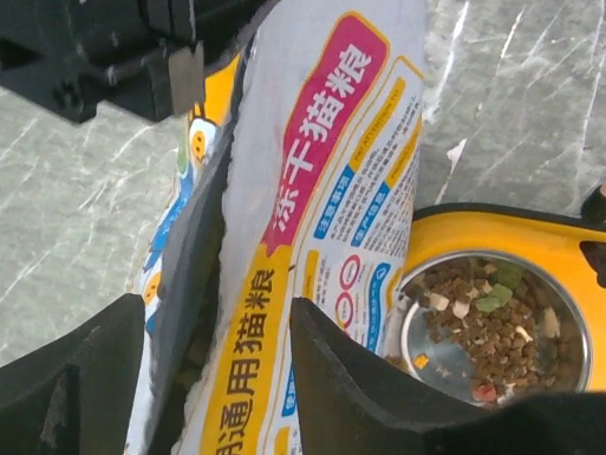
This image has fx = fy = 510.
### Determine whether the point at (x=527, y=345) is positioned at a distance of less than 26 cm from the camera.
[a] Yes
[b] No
[b]

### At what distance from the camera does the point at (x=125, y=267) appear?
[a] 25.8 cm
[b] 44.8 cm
[b]

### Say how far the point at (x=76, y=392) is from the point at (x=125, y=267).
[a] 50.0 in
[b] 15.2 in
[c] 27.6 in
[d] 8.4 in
[b]

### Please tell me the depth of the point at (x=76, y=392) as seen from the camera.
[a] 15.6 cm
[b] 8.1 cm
[b]

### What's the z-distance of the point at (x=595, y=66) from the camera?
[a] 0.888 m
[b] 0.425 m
[b]

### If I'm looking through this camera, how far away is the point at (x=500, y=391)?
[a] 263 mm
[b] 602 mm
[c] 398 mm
[c]

